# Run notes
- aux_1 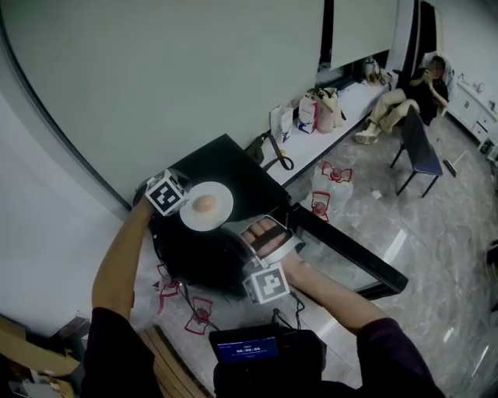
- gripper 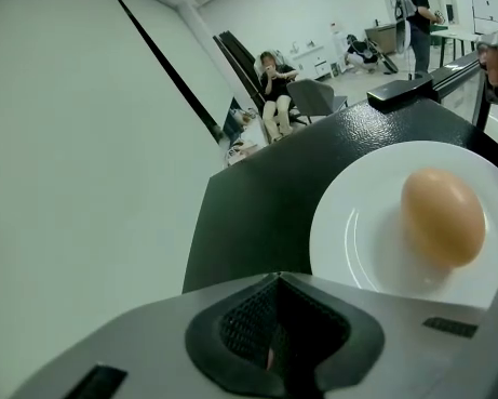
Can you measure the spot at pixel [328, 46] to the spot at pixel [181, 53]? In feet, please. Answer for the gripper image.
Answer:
11.6
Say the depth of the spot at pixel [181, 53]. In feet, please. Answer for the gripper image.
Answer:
4.3
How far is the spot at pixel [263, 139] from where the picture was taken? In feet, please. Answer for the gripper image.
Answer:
6.7
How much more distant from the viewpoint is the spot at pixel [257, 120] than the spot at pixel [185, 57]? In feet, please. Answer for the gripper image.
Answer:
3.3
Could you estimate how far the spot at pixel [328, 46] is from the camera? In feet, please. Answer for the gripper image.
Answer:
8.6
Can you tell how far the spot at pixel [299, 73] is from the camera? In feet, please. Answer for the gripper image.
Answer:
10.1
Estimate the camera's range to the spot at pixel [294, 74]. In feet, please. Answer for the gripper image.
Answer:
6.1
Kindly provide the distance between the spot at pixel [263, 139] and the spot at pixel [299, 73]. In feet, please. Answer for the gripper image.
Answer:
8.5
